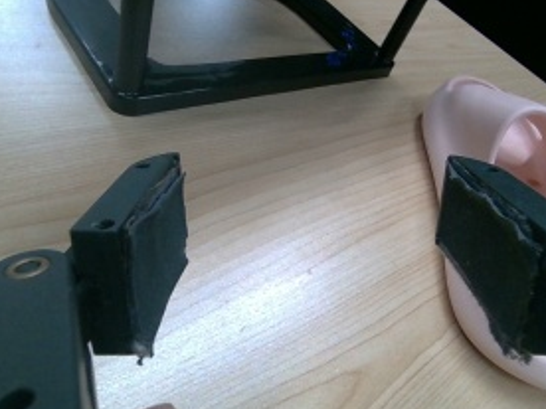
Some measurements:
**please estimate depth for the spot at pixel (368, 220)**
around 26.0 cm

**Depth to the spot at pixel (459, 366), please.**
around 21.2 cm

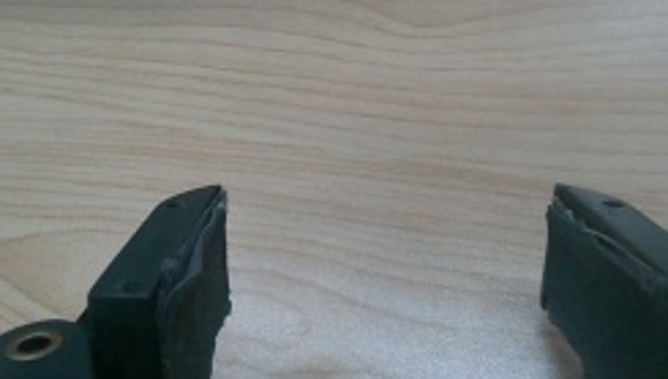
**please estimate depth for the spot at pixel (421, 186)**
around 14.1 cm

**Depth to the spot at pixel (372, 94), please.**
around 16.2 cm

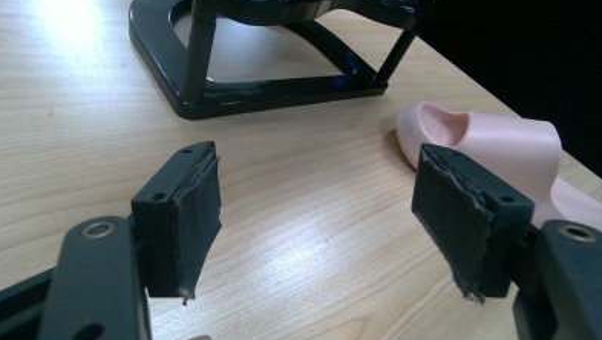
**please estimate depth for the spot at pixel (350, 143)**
around 31.4 cm

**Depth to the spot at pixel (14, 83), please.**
around 22.0 cm

